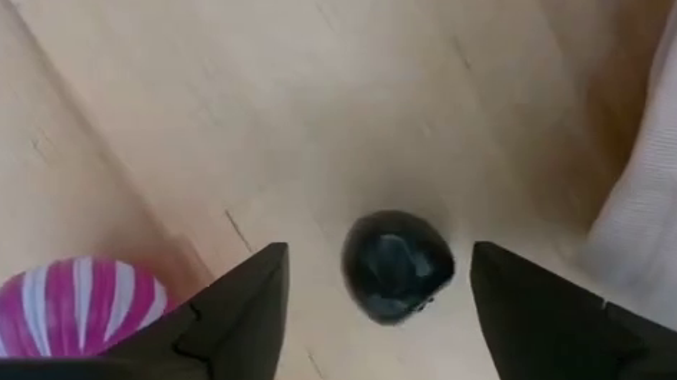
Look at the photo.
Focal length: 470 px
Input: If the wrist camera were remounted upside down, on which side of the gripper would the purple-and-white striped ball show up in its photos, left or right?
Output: Right
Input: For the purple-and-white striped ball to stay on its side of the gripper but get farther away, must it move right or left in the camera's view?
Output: Left
